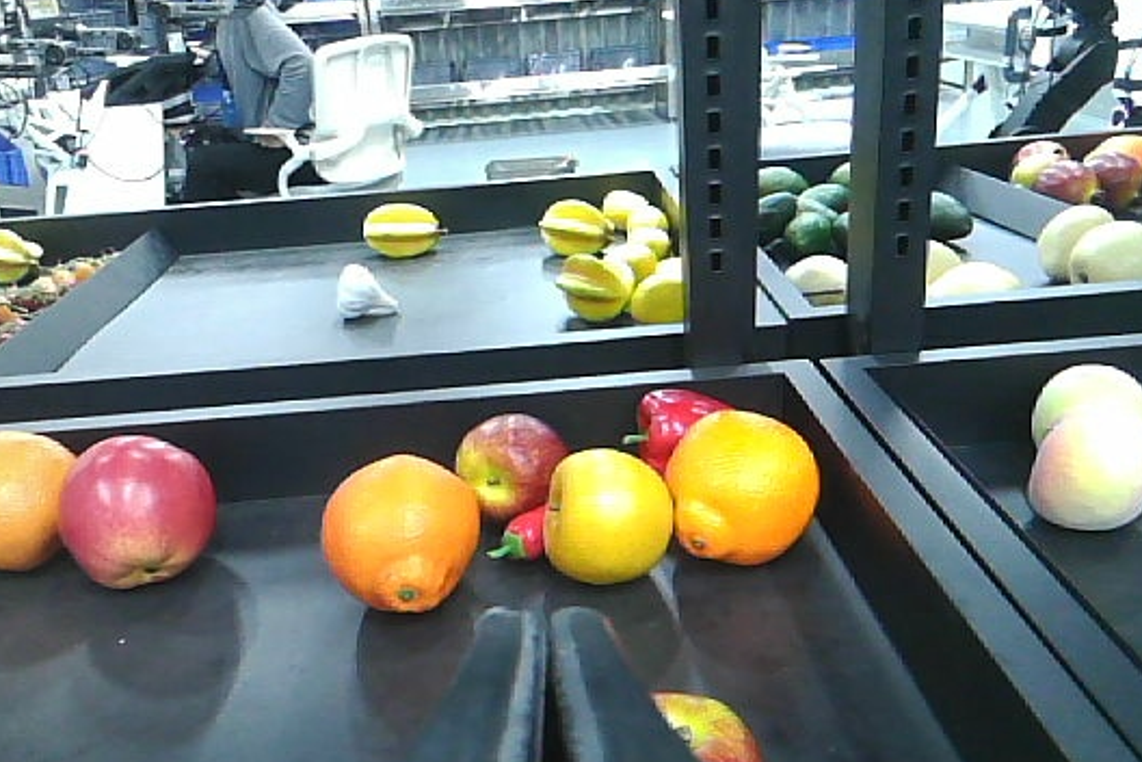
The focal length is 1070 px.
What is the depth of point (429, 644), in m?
0.62
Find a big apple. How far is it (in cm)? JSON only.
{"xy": [139, 501], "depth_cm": 66.4}
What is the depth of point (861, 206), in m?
0.79
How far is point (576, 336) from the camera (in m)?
0.90
